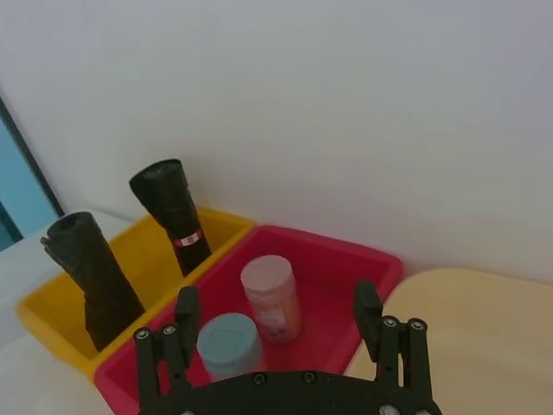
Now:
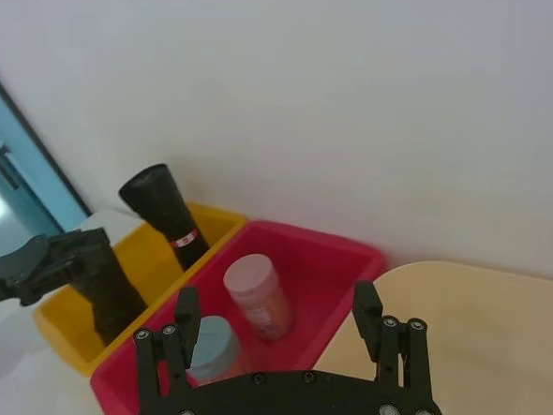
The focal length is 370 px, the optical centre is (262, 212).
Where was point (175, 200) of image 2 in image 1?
[186, 197]
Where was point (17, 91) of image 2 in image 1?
[2, 75]
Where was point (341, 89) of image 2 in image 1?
[386, 95]
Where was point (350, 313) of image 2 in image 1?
hidden
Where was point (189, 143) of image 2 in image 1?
[203, 142]
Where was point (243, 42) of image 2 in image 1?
[288, 42]
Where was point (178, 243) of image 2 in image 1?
[183, 241]
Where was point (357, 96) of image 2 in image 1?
[402, 103]
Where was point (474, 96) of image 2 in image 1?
[523, 110]
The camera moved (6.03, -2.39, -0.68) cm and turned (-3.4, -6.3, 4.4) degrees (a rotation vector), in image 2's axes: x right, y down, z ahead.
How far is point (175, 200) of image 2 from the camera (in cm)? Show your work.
Match in image 1: (186, 197)
Lens distortion: small
Corrected for the turn = (186, 197) rotated by (3.4, 6.3, -4.4) degrees = (226, 180)
Shift in x = 226 - 175 = 51 px
Pixels from centre = 226 - 262 = -36 px
Depth = (focal length · move right - pixels from centre · move ahead) / shift = (370 · 6.03 - (-36) · (-0.68)) / 51 = (2231.1 - 24.48) / 51 = 2206.62 / 51 = 43.3 cm
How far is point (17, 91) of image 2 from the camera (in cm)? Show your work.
Match in image 1: (2, 75)
Lens distortion: small
Corrected for the turn = (2, 75) rotated by (3.4, 6.3, -4.4) degrees = (44, 78)
Shift in x = 44 - 17 = 27 px
Pixels from centre = 44 - 262 = -218 px
Depth = (focal length · move right - pixels from centre · move ahead) / shift = (370 · 6.03 - (-218) · (-0.68)) / 27 = (2231.1 - 148.24) / 27 = 2082.86 / 27 = 77.1 cm
